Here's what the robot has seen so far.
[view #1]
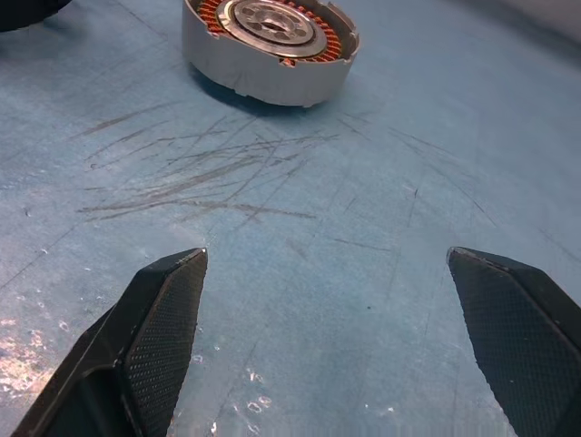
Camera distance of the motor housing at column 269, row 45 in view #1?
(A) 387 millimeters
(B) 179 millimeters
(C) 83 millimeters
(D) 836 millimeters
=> (B) 179 millimeters
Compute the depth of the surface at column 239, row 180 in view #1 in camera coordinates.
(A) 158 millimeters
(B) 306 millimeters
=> (A) 158 millimeters
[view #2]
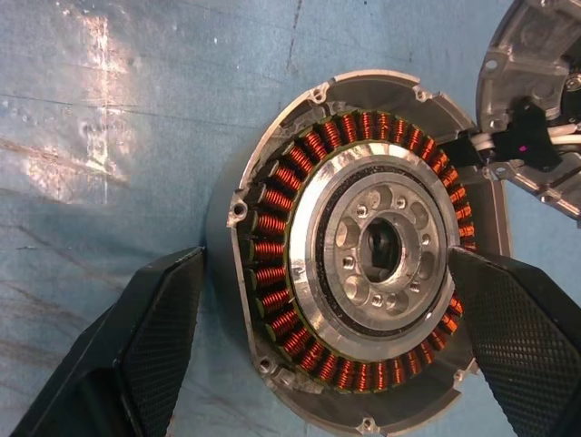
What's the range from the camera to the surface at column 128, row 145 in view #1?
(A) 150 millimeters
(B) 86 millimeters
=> (A) 150 millimeters
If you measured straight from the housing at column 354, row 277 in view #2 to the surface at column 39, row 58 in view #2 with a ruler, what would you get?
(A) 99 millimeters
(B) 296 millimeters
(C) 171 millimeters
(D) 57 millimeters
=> (A) 99 millimeters
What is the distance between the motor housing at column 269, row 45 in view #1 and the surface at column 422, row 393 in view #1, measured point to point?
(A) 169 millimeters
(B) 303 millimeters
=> (A) 169 millimeters
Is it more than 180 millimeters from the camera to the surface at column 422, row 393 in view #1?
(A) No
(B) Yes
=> (A) No
